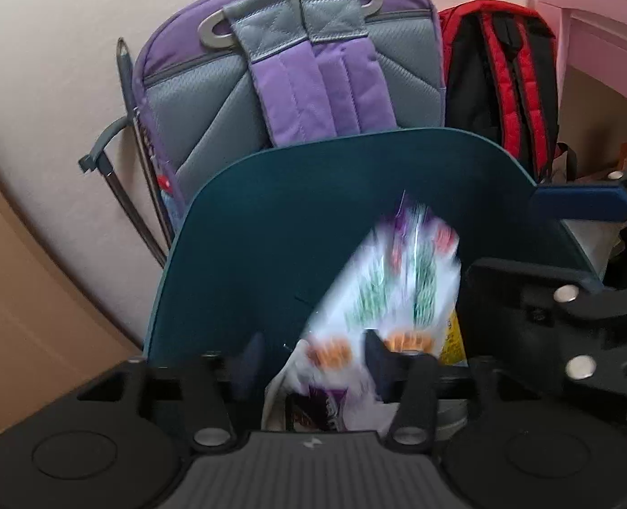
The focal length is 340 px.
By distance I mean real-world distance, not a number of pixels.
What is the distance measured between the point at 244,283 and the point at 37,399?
766 mm

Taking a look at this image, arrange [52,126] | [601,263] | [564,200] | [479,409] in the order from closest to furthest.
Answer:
[479,409], [564,200], [52,126], [601,263]

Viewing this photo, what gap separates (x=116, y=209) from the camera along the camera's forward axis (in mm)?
509

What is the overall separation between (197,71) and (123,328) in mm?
680

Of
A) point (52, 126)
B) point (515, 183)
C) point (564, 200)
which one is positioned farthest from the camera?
point (52, 126)

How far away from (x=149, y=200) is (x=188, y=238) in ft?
1.125

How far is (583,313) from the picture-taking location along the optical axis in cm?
6.7

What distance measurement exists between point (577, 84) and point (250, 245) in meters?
0.801

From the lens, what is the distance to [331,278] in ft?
1.095

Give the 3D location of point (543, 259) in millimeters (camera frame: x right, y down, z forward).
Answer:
(142, 3, 175)

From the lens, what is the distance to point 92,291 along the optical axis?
0.609 meters

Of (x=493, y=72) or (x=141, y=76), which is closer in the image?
(x=141, y=76)

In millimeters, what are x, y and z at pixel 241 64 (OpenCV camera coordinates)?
(-57, -151, 235)

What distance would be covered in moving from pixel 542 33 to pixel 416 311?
1.814 feet

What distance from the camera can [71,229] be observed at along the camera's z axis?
0.504m

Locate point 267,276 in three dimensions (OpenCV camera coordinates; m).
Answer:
(-0.041, 0.019, 0.301)

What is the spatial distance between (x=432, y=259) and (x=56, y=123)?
1.753 ft

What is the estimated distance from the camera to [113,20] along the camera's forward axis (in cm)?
31.0

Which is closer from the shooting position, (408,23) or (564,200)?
(564,200)

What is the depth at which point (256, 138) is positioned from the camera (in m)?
0.277

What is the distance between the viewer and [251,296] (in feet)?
0.930

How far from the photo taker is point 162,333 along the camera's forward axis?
157 millimetres

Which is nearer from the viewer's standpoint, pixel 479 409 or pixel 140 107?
pixel 479 409
